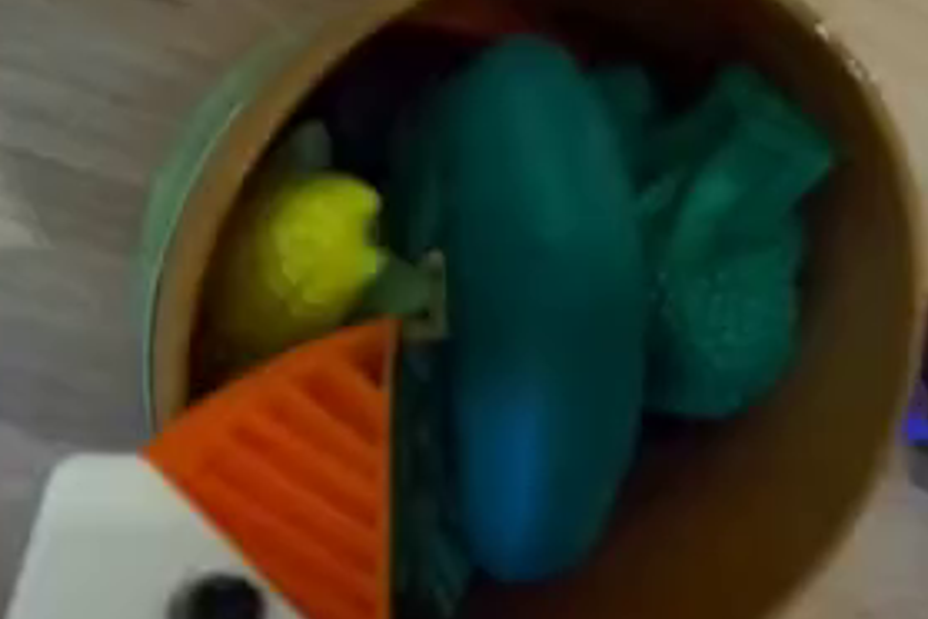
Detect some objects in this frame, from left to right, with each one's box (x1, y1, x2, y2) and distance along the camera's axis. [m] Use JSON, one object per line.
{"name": "yellow toy lemon", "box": [206, 173, 386, 373], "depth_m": 0.185}
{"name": "teal toy cucumber", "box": [419, 37, 649, 582], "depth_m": 0.187}

